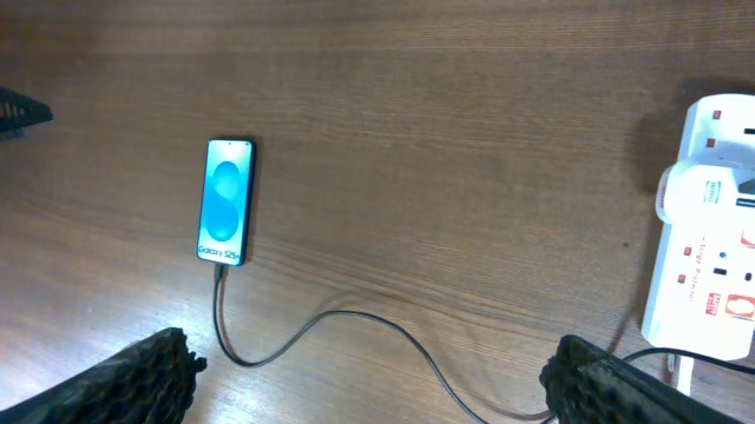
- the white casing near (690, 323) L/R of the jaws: Right.
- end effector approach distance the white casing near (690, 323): 17 centimetres.
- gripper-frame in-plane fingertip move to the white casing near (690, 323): Right: 25 centimetres, then down: 13 centimetres.
